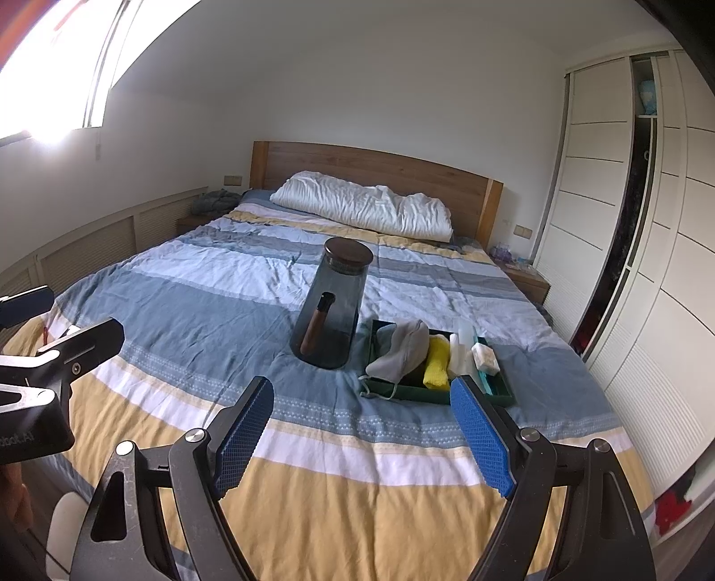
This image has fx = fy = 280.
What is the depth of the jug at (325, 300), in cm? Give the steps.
Physical size ≈ 10.2 cm
Edges: (306, 295), (359, 310)
Apparent size = √((359 - 306)² + (310 - 295)²) = 55 px
Depth = focal length × physical size / apparent size = 280 × 10.2 / 55 = 51.9 cm
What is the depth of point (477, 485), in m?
0.341
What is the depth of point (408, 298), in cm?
86.3
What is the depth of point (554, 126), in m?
1.490
